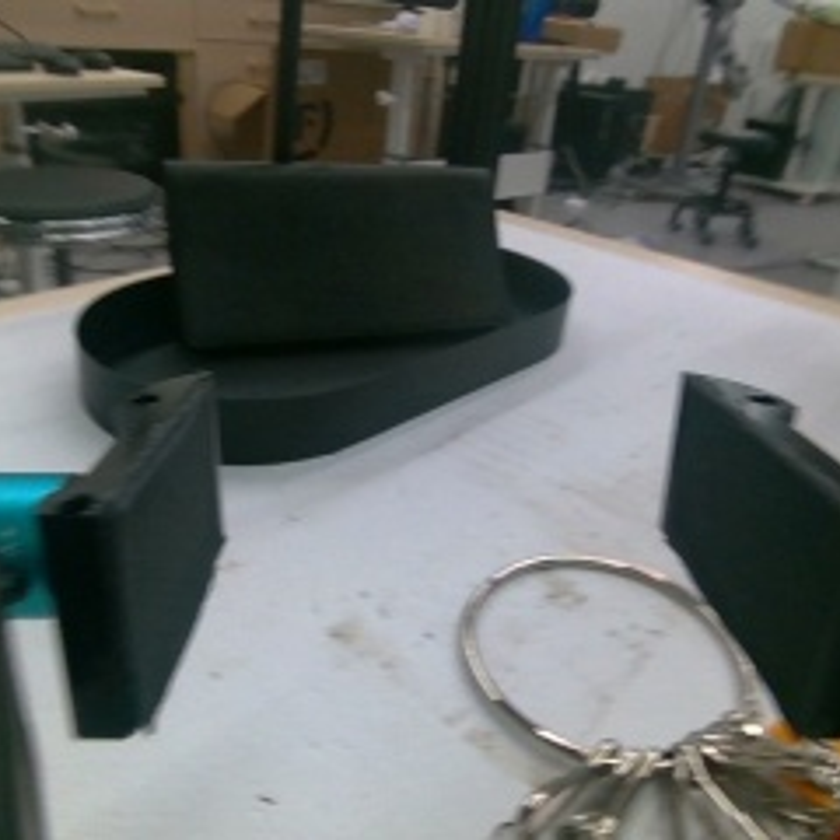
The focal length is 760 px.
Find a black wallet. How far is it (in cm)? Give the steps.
Pixel: (330, 253)
Edges: (173, 257), (494, 240)
Apparent size = √((494 - 173)² + (257 - 240)²) = 321 px
Physical size ≈ 18.2 cm
Distance = focal length × physical size / apparent size = 760 × 18.2 / 321 = 43.1 cm
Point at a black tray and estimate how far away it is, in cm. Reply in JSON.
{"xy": [309, 397], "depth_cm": 29.8}
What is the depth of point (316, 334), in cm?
40.0
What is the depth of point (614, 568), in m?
0.26
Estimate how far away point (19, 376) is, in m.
0.36
